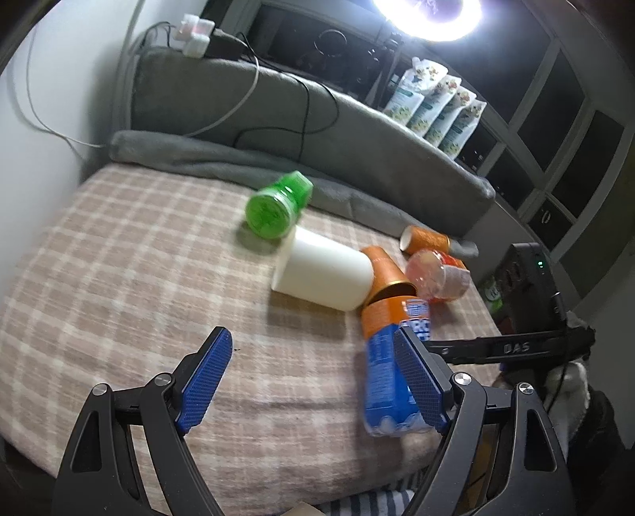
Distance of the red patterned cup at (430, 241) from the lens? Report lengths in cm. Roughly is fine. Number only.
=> 43
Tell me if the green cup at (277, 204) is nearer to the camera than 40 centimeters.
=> yep
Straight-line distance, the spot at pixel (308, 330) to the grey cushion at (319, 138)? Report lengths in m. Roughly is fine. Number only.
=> 0.32
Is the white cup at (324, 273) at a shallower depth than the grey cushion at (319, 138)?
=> yep
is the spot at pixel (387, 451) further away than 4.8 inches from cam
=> yep
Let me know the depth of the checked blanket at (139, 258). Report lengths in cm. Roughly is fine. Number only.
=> 22
